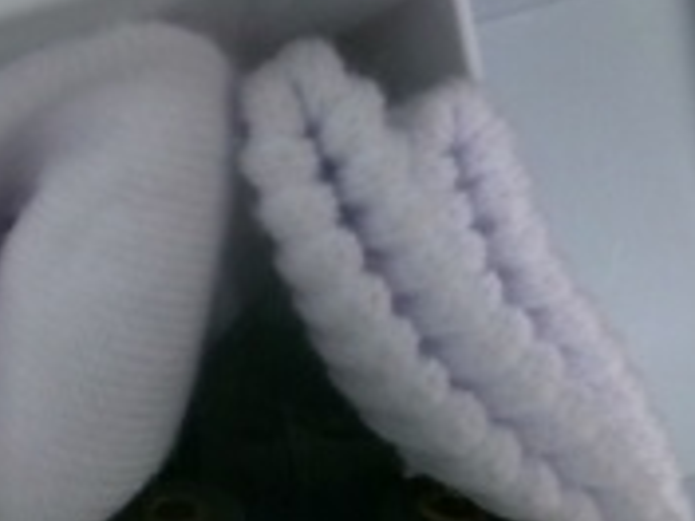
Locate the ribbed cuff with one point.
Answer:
(452, 325)

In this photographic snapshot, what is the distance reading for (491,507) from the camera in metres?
0.073

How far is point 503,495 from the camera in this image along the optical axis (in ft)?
0.235

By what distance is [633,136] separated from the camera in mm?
130

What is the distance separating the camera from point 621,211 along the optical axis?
132mm

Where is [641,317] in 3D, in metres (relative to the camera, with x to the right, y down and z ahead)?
(0.042, 0.009, 0.135)

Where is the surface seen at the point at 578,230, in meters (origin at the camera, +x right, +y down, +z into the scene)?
(0.032, -0.004, 0.131)

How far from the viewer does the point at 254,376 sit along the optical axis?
0.085 metres

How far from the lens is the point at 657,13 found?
0.128 meters

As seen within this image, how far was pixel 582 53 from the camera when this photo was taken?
0.416 ft

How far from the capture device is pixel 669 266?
0.441 feet

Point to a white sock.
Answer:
(41, 305)
